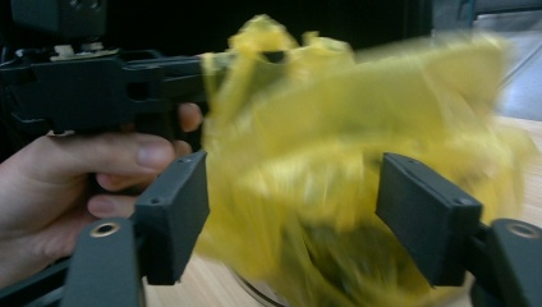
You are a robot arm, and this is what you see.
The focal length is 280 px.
Question: Estimate how far from the lens the spot at (63,131) is. Give it in centimetres.
Answer: 12.7 cm

Question: I wonder if the spot at (433,115) is further away from the camera than the spot at (403,192).
Answer: yes

Question: Work out how far the spot at (257,41) is from the camera's viewpoint. Give it in centimetres.
Answer: 14.6 cm

Question: The spot at (433,115) to the spot at (93,117), how far? Give it in centimetres.
Answer: 14.5 cm

Question: Please report the distance between the lens and the spot at (131,100). Give it in centimetres.
Answer: 12.1 cm

Question: I'd like the distance from the camera to the spot at (93,117). Give it in centimetres.
Answer: 12.3 cm

